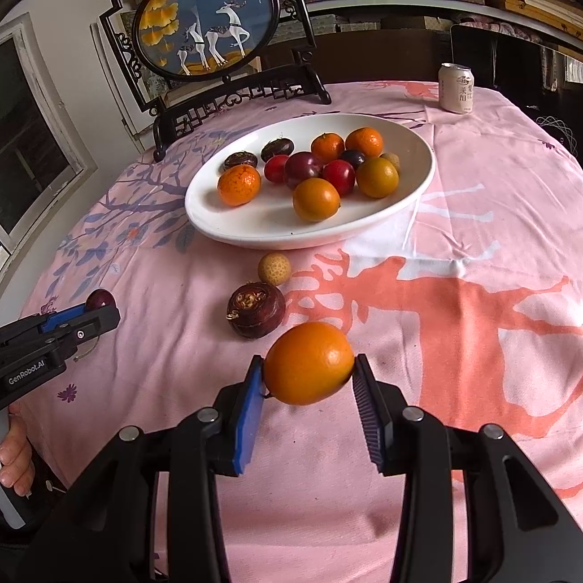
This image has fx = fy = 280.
Prompt: What is the distance between the camera and the drink can near (455,77)?
Response: Approximately 304 millimetres

Prompt: Nearer to camera: the white plate near (266,223), or the dark carved screen stand near (293,80)?
Response: The white plate

Prompt: Tell me which of the dark cherry-like fruit near (256,306) and the red tomato near (338,172) sits nearer to the lens.
Response: The dark cherry-like fruit

Prompt: How wide is the dark cherry-like fruit near (256,306) from the gripper's point of view?
Response: Approximately 39 millimetres

